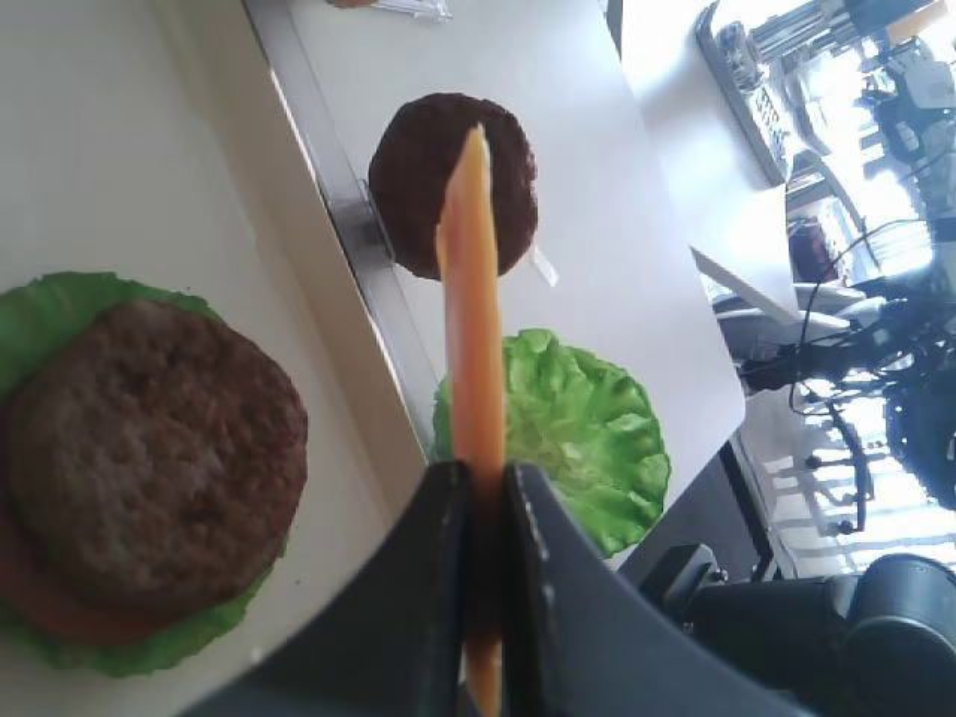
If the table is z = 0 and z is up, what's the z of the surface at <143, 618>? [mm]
35mm

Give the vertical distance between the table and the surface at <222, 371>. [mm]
44mm

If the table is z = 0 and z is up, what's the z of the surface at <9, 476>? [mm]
36mm

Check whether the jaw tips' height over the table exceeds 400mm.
no

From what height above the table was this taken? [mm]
247mm

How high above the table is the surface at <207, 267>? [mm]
0mm

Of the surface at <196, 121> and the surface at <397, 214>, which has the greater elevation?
the surface at <397, 214>

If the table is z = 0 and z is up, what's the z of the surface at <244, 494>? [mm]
48mm

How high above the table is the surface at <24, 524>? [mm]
39mm

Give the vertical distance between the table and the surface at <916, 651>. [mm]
141mm

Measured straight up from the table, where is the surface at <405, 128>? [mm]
48mm

